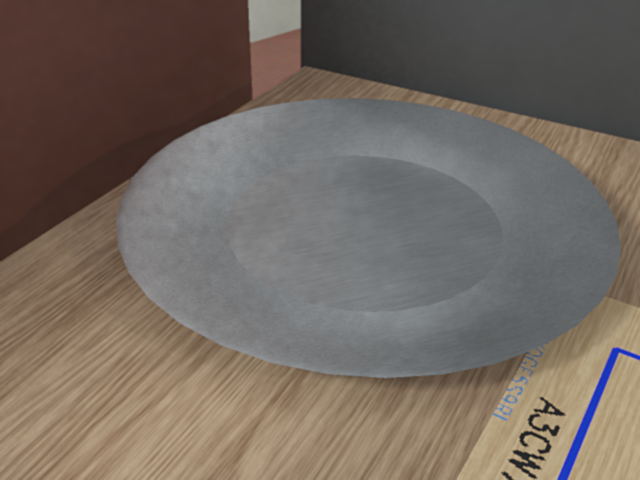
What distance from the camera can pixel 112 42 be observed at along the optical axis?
0.46 metres

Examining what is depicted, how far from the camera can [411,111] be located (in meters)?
0.47

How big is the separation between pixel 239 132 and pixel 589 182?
0.688 ft

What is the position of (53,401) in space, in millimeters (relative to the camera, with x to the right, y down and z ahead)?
(-106, 64, 281)

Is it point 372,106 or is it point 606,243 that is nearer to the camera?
point 606,243

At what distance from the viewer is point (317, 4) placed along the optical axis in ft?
1.82

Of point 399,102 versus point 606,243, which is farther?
point 399,102

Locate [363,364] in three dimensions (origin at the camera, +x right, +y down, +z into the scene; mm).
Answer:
(17, 49, 275)

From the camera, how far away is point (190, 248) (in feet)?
1.14

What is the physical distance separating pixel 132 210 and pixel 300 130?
0.14m

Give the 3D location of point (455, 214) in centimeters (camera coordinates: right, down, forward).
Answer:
(7.5, -1.4, 38.8)

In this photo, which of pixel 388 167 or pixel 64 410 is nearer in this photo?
pixel 64 410

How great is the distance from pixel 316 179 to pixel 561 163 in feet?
0.47

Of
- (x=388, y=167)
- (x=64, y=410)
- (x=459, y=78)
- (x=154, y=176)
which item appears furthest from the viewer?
(x=459, y=78)

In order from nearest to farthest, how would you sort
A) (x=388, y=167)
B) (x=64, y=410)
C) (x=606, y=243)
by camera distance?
(x=64, y=410) → (x=606, y=243) → (x=388, y=167)

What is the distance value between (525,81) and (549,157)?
11.0cm

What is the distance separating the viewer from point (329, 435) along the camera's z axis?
0.27m

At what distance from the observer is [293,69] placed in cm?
251.4

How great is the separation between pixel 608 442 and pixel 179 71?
1.302 ft

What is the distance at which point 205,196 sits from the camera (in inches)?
15.39

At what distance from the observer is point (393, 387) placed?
28.9 centimetres

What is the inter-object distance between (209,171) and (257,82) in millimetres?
2072

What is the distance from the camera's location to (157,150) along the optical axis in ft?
1.76
